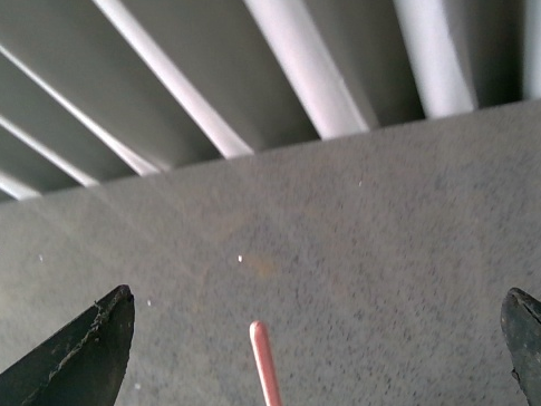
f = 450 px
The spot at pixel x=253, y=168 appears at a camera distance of 21.9 inches.
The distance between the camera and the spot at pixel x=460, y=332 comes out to 13.6 inches.
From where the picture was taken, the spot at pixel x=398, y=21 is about 16.7 inches away.
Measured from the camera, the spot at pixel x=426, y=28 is 15.3 inches away.
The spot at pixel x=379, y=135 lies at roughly 19.6 inches from the camera.
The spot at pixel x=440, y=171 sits 17.2 inches from the camera.
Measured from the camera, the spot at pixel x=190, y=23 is 17.7 inches away.
